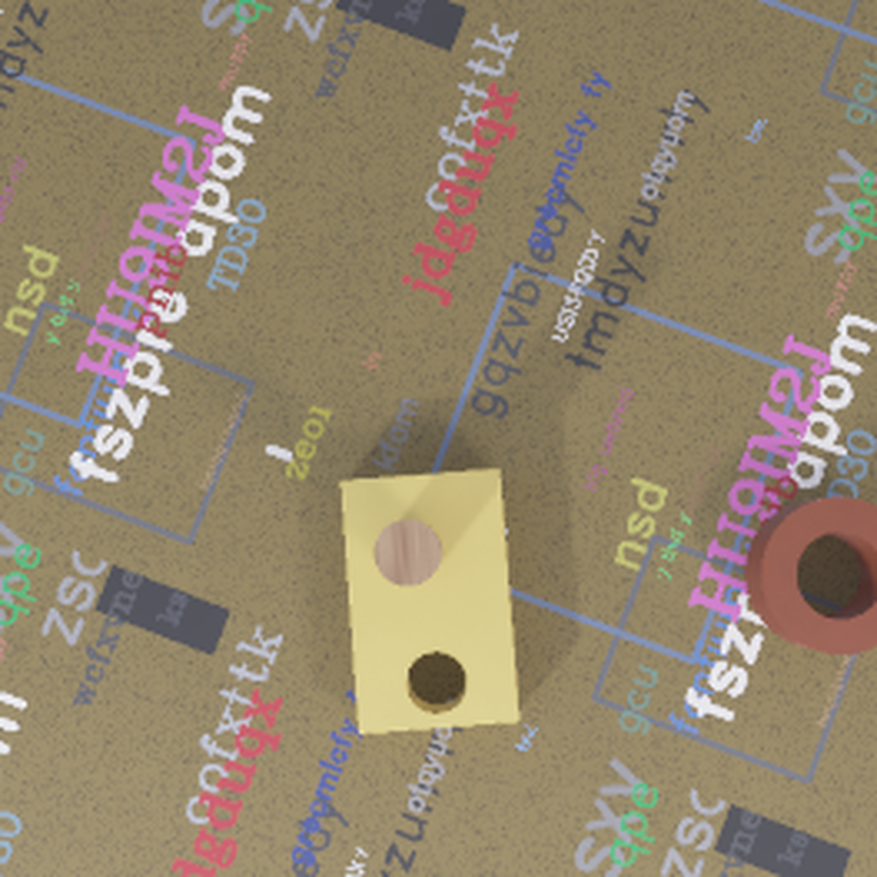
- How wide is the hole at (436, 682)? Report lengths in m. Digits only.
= 0.022
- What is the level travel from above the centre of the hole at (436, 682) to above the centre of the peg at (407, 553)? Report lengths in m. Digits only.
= 0.048
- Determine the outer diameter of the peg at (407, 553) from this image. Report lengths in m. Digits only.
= 0.022
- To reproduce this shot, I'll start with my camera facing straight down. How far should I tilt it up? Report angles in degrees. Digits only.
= 7
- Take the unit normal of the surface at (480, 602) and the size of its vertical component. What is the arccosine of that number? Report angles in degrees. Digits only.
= 0
